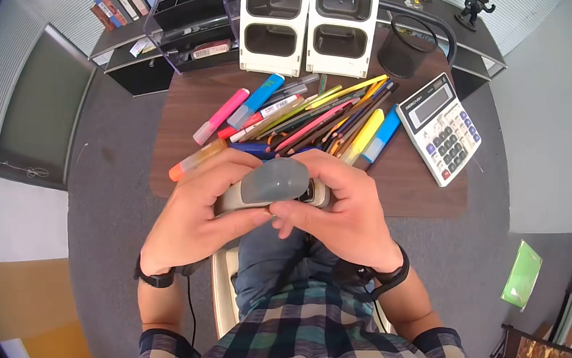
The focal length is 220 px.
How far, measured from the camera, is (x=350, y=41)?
360mm

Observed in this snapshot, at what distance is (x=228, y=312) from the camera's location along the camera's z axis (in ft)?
1.877

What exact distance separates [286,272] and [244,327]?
0.187 metres

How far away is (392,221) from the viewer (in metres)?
1.042

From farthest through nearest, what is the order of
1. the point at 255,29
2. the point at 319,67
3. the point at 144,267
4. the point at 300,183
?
the point at 255,29 → the point at 319,67 → the point at 144,267 → the point at 300,183

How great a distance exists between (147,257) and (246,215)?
0.410 feet

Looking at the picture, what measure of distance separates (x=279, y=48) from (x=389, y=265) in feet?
1.340

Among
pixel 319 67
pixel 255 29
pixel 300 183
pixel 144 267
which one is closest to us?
pixel 300 183

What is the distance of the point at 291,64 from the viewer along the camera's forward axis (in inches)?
12.80

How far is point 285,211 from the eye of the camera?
18.6 centimetres

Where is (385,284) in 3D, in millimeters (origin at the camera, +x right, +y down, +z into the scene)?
(114, 124, 217)

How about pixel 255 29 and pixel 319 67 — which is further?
pixel 255 29

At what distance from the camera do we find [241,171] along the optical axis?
20.0cm

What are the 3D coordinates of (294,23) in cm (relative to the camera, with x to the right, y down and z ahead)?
(1.1, -23.1, 26.9)

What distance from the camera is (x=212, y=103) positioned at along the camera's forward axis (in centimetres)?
36.3

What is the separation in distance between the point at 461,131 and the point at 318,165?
33.2 cm

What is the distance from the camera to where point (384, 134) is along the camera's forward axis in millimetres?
322

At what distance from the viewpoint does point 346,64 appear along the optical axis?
31.9 centimetres

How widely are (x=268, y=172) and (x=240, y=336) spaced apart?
0.275 meters

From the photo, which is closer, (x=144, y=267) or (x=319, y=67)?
(x=144, y=267)

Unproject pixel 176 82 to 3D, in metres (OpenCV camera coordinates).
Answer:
(-0.219, -0.189, 0.369)

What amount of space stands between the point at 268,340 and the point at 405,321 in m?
0.217
